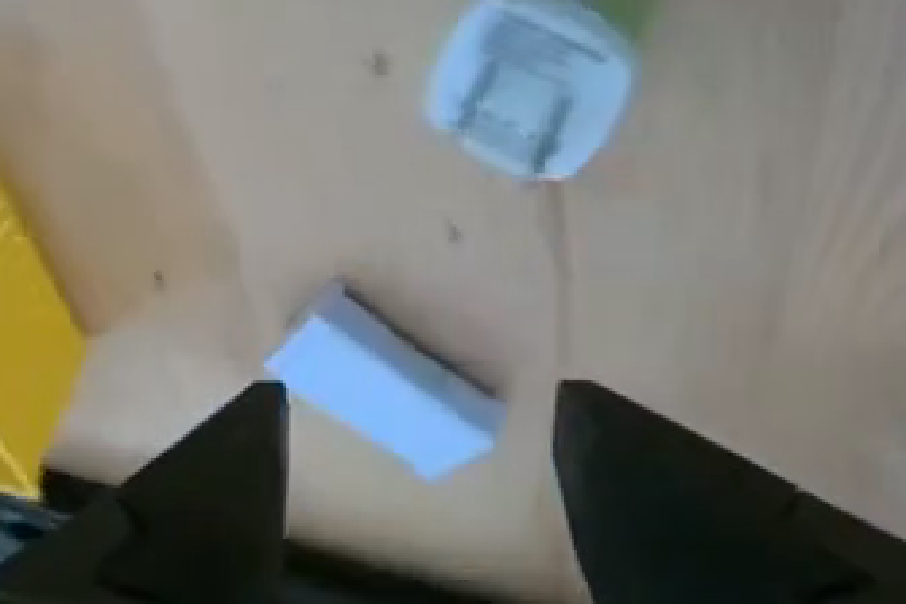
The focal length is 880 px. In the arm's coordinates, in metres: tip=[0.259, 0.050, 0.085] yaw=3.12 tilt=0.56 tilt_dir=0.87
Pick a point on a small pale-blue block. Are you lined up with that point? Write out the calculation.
Small pale-blue block: pixel (386, 386)
Where the gripper would land: (561, 38)
Offset right in the picture ≈ -0.030 m
Offset up in the picture ≈ -0.116 m
Picture right, in the arm's axes = (cos(yaw), sin(yaw)) = (cos(3.12), sin(3.12)) = (-1.000, 0.022)
Picture up, in the arm's axes = (-sin(yaw), cos(yaw)) = (-0.022, -1.000)
Move = offset right × picture right + offset up × picture up = -0.030 × (-1.000, 0.022) + (-0.116) × (-0.022, -1.000) = (0.033, 0.115) m
Goal = tip + move = (0.259, 0.050) + (0.033, 0.115) = (0.292, 0.165) m
Distance to move = √(0.033² + 0.115²) = 0.120 m
Lined up (within 0.02 m)? 0.120 ≥ 0.02, so no
